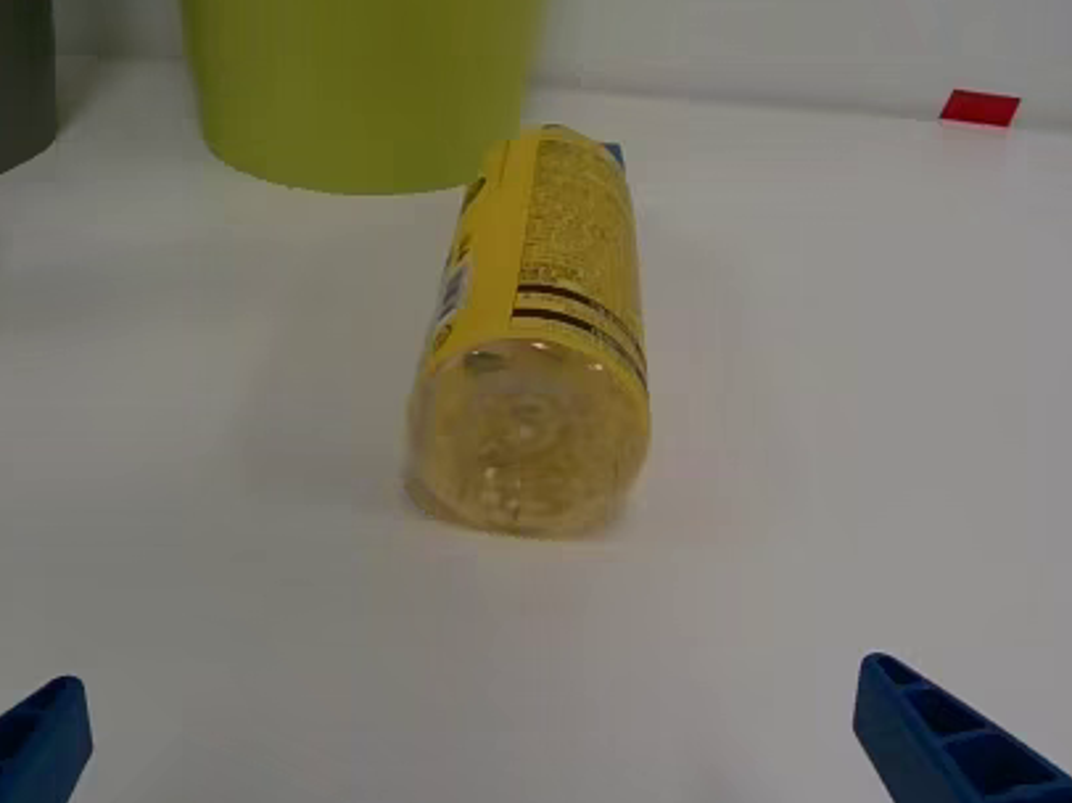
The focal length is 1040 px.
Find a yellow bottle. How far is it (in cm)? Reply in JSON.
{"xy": [532, 344], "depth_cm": 24.8}
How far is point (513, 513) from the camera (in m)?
0.280
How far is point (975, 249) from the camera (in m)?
0.473
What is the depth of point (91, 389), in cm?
32.8
